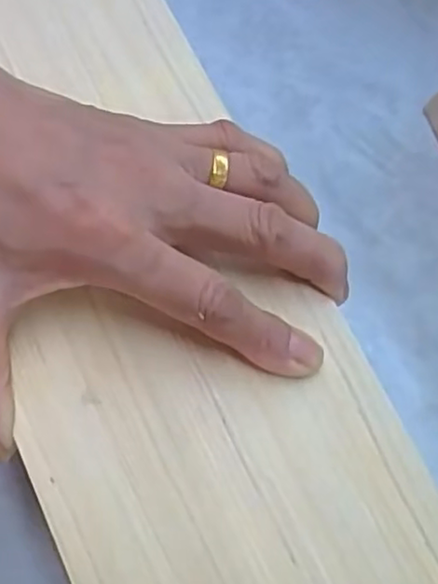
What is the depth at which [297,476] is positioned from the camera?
0.700ft

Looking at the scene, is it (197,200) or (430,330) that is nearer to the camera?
(197,200)

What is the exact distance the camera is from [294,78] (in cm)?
45.9

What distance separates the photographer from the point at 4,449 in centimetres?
20.5

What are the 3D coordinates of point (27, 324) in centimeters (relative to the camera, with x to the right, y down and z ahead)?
(-6.6, 1.1, 21.4)

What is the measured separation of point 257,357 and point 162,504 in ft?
0.187

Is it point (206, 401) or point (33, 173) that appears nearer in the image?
point (33, 173)

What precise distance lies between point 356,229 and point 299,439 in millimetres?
241

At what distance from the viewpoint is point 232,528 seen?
0.671ft

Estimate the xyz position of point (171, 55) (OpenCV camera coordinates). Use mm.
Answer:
(-21, -95, 266)

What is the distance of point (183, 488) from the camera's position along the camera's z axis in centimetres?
20.6

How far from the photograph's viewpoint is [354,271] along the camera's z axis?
0.425 meters

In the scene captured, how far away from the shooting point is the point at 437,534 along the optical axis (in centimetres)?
21.5

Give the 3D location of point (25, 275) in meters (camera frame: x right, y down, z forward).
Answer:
(-0.060, -0.005, 0.195)

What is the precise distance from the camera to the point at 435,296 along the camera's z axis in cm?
42.7

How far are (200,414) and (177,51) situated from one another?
148 mm

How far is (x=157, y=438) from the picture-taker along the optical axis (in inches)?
8.27

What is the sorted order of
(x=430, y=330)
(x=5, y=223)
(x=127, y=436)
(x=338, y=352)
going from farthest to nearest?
(x=430, y=330) → (x=338, y=352) → (x=127, y=436) → (x=5, y=223)

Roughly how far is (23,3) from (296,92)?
0.769ft

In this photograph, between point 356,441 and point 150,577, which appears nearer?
point 150,577

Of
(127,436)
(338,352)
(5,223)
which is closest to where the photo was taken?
(5,223)

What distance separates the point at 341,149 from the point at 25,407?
1.008 feet

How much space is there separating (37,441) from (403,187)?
324mm
